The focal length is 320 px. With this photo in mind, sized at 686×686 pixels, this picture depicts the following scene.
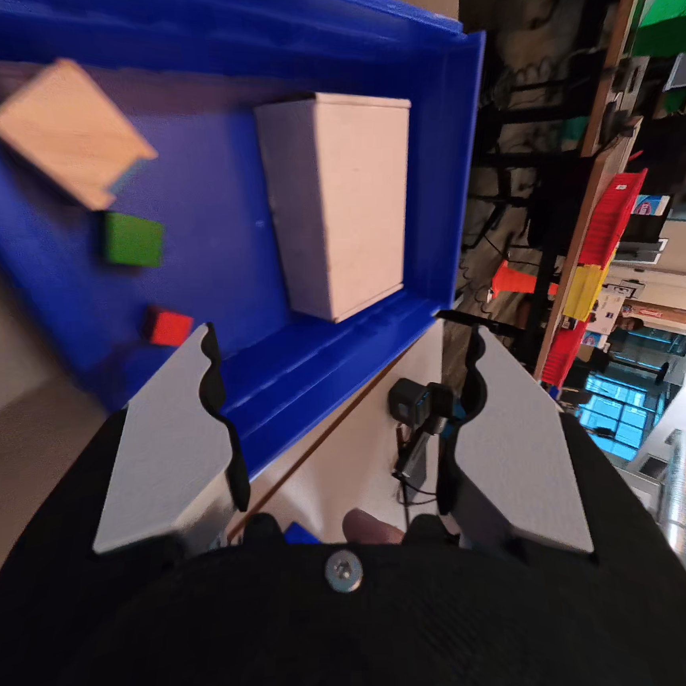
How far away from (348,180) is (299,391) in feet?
0.512

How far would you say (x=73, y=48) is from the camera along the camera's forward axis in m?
0.136

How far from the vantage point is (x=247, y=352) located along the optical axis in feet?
0.894

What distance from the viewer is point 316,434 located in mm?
404

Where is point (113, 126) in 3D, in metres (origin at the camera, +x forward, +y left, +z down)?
(0.140, 0.098, -0.092)

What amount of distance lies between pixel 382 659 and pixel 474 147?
2100mm

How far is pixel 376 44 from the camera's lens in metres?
0.196

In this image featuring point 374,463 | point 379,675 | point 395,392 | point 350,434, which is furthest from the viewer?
point 374,463

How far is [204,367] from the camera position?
99 millimetres

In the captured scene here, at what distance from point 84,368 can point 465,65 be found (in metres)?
0.307

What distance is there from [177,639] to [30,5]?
0.180m

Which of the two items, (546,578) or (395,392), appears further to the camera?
(395,392)

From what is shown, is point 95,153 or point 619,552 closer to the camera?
point 619,552

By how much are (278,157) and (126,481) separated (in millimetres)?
226

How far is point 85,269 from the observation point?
7.02 inches

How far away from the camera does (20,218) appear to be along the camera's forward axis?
0.121 m

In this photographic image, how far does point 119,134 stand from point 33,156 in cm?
3.3

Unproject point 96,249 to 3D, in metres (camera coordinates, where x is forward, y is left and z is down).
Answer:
(0.179, 0.137, -0.051)

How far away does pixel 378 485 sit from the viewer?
24.63 inches

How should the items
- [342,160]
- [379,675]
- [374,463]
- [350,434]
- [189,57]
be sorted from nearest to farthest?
[379,675] < [189,57] < [342,160] < [350,434] < [374,463]

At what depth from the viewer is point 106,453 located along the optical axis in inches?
2.82

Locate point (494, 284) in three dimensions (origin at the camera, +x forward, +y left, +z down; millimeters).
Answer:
(3112, -1472, -558)

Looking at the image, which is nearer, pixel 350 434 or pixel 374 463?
pixel 350 434
